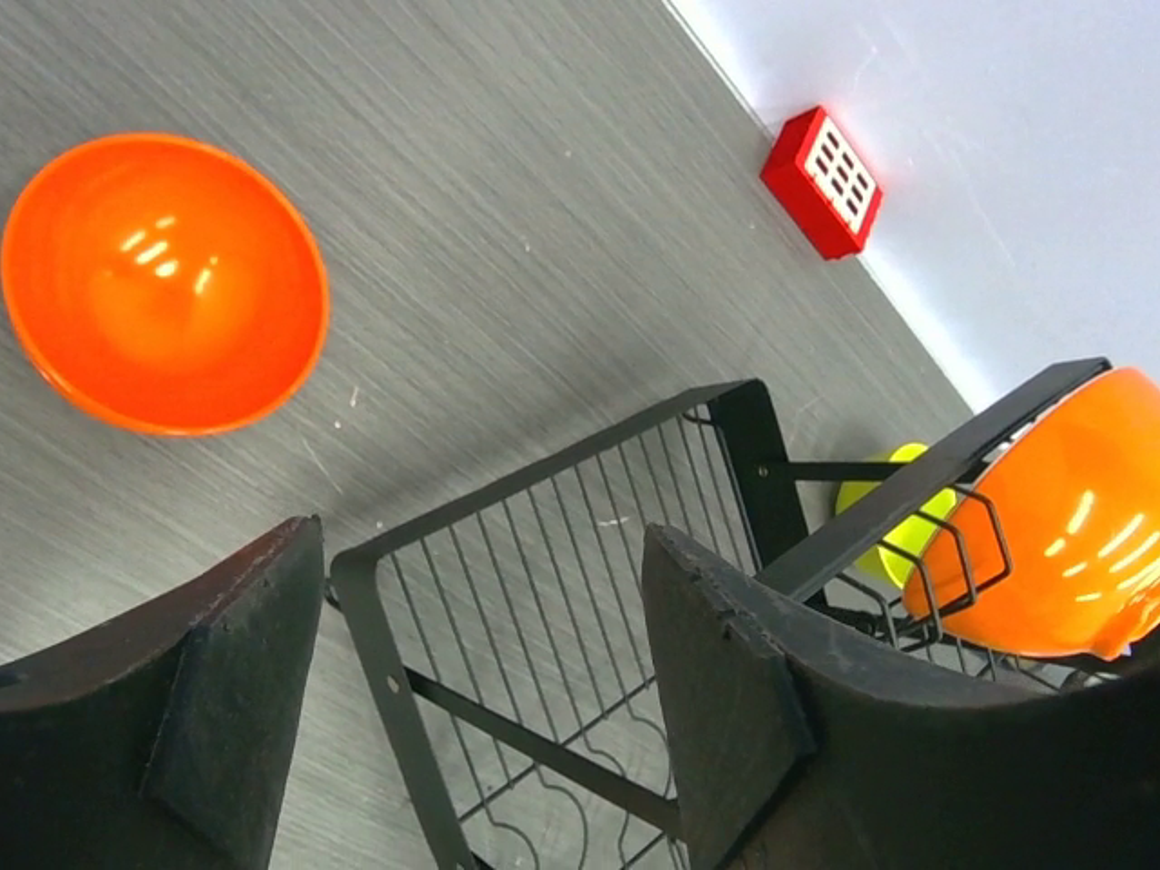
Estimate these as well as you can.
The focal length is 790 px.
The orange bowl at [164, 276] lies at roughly 32.0cm from the camera.
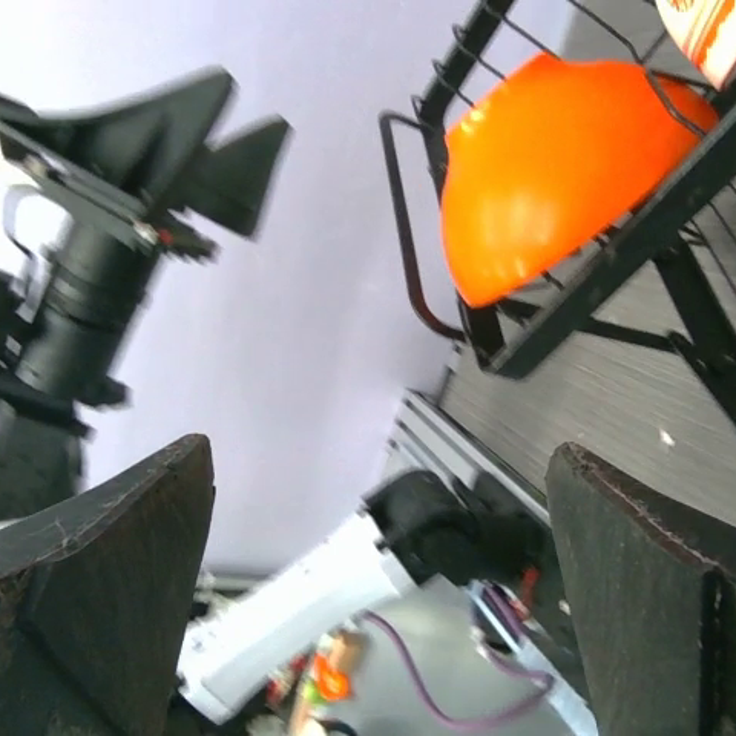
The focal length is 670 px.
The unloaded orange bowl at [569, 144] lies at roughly 21.1cm from the camera.
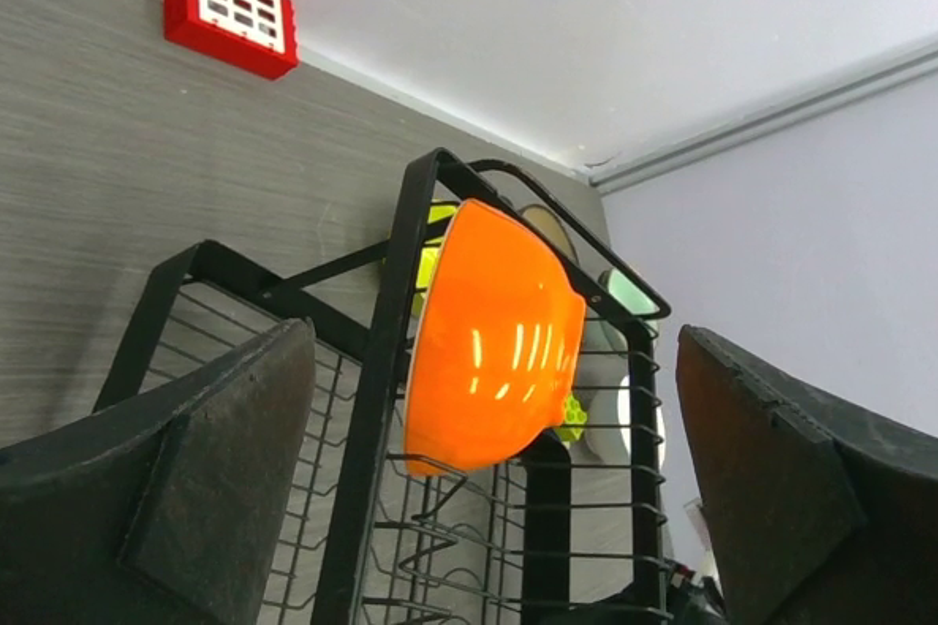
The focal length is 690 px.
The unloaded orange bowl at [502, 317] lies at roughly 25.5cm from the camera.
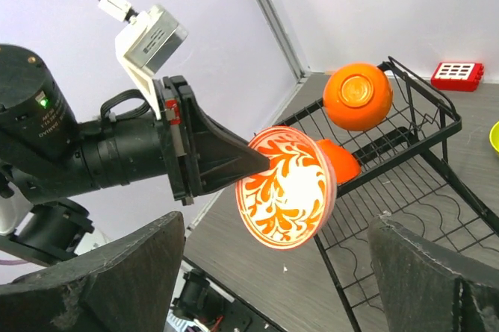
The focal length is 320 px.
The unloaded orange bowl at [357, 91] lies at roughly 50.9cm from the camera.
